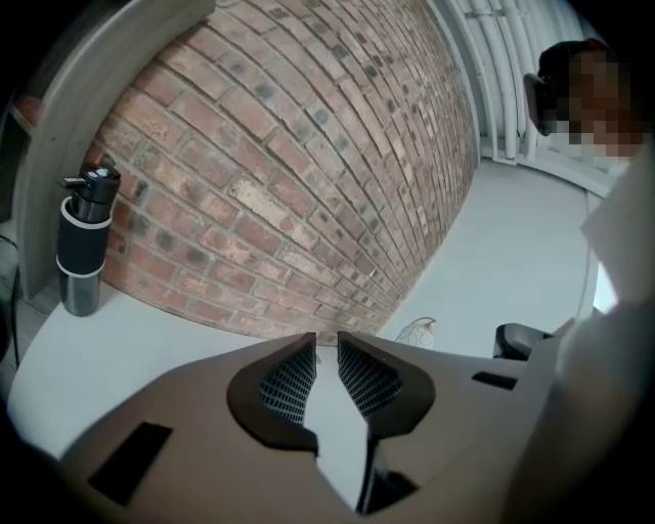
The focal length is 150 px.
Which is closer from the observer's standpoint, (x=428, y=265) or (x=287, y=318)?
(x=287, y=318)

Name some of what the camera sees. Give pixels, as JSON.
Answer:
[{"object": "black bottle", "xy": [81, 239]}]

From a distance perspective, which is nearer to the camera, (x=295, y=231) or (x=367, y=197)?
(x=295, y=231)

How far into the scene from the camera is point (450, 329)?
0.72 meters

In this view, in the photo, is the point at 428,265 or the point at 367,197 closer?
the point at 367,197

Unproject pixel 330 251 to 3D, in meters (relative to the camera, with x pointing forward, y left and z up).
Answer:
(0.438, -0.010, 0.022)

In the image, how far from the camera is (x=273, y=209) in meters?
0.31

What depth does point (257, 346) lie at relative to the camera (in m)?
0.08

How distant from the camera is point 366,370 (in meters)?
0.07

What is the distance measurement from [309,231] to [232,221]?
0.579 feet

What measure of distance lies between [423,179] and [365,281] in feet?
1.58

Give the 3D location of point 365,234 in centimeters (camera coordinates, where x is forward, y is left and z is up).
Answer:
(48.6, -12.7, 7.8)

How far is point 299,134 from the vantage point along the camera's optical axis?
262 mm

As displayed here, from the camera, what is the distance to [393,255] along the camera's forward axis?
2.067 feet

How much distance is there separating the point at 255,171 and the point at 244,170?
2.1 centimetres

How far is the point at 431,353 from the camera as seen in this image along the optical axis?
0.199 ft

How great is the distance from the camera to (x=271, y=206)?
303 mm
